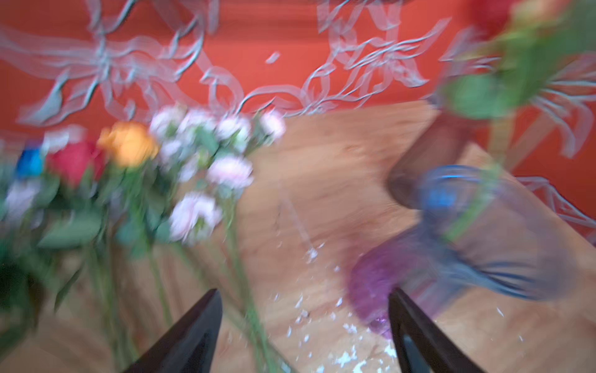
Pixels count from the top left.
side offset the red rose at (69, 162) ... Left by 29.2 centimeters
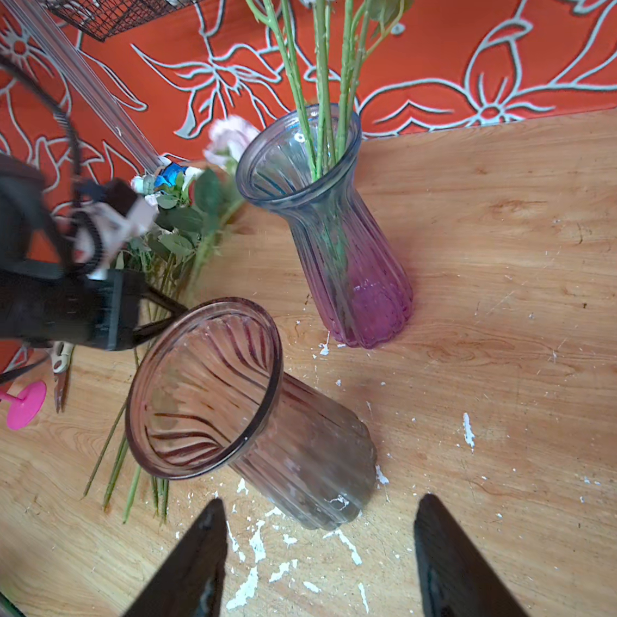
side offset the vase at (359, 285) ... Right by 3.1 centimeters
